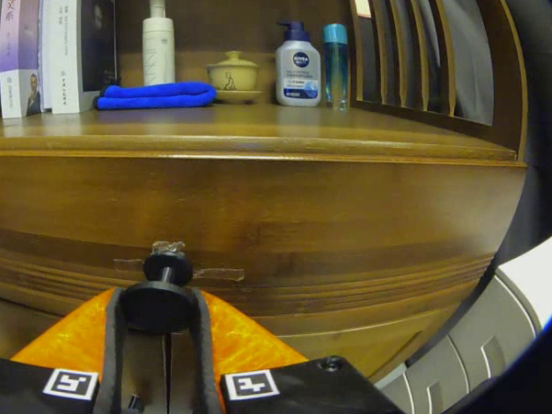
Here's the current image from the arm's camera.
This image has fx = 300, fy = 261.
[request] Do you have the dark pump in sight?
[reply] Yes
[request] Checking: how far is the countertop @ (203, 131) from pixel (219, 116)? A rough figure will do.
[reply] Roughly 9 centimeters
